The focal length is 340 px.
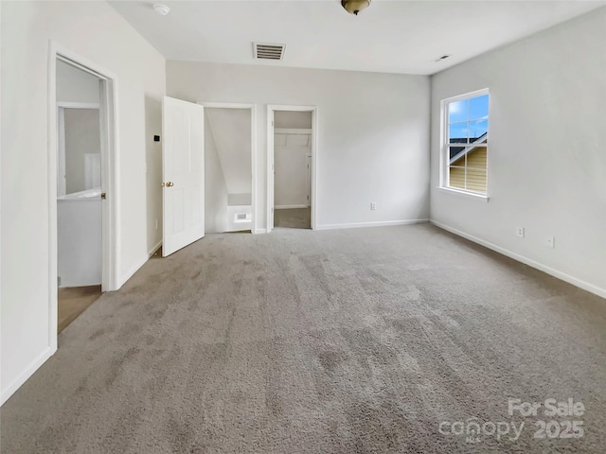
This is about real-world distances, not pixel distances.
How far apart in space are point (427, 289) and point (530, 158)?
205cm

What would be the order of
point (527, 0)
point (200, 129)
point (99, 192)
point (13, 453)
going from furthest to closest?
point (200, 129) > point (99, 192) > point (527, 0) > point (13, 453)

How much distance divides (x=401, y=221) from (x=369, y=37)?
3164 millimetres

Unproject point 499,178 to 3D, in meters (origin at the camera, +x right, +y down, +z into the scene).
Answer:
(2.50, -0.62, 4.32)

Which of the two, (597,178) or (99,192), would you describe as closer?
(597,178)

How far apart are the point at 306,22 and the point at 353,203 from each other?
3.00 meters

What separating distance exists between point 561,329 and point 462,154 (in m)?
3.41

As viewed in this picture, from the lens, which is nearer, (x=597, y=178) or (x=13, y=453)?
(x=13, y=453)

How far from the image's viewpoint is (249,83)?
16.9 ft

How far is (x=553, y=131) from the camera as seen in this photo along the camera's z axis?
3502mm

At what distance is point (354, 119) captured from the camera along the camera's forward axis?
5.59 meters

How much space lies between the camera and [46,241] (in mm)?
2102

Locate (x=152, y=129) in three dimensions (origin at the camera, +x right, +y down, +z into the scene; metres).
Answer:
(-1.87, -1.22, 4.23)

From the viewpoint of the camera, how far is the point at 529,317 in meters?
2.65

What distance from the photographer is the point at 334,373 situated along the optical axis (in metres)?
1.97

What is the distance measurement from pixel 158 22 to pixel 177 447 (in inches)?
147

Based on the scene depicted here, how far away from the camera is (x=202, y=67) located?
5.00m

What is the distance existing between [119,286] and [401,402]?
8.95 ft

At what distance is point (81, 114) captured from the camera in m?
4.31

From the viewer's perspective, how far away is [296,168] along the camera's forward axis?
8.19 m

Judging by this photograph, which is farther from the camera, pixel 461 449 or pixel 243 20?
pixel 243 20

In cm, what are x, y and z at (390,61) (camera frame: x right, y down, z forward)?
(125, -238, 486)

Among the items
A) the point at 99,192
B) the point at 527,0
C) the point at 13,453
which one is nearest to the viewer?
the point at 13,453
